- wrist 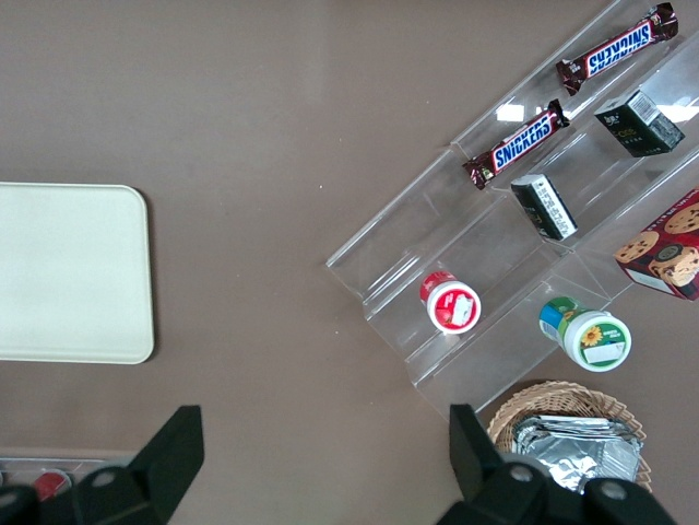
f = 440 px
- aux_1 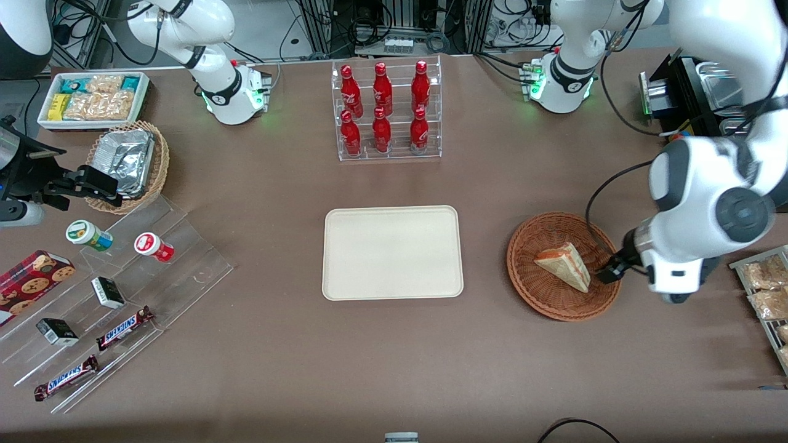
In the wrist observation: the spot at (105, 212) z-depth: 60.8 centimeters.
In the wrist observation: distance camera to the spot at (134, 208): 60.4 centimeters.
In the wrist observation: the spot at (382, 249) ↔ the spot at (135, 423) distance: 46.1 centimeters.
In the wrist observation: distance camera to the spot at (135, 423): 66.6 centimeters.
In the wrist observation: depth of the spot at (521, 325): 52.8 centimeters.
